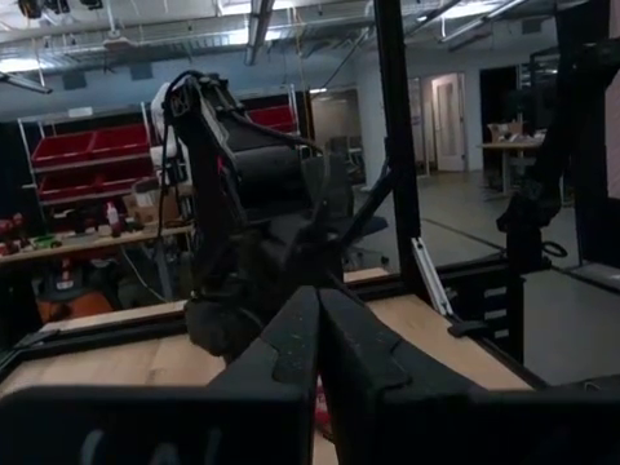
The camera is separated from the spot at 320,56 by 5.093 m.
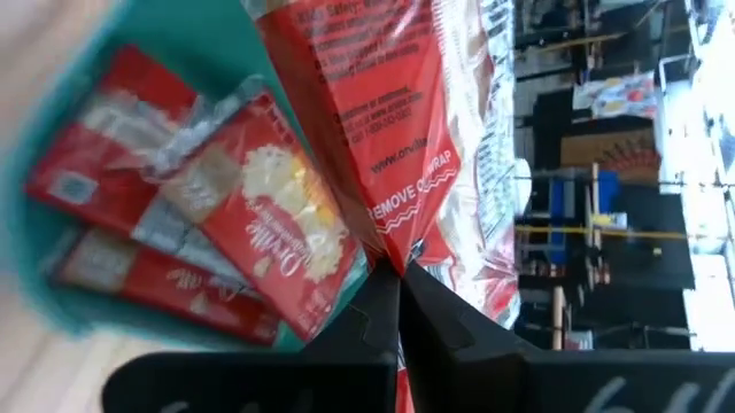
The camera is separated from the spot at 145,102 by 0.183 m.
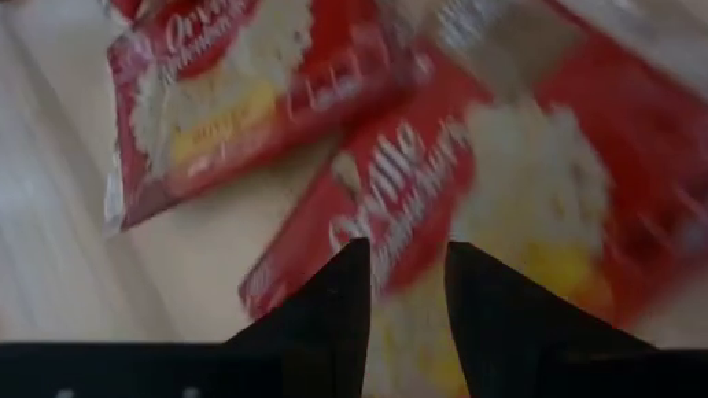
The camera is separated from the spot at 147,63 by 0.207 m.
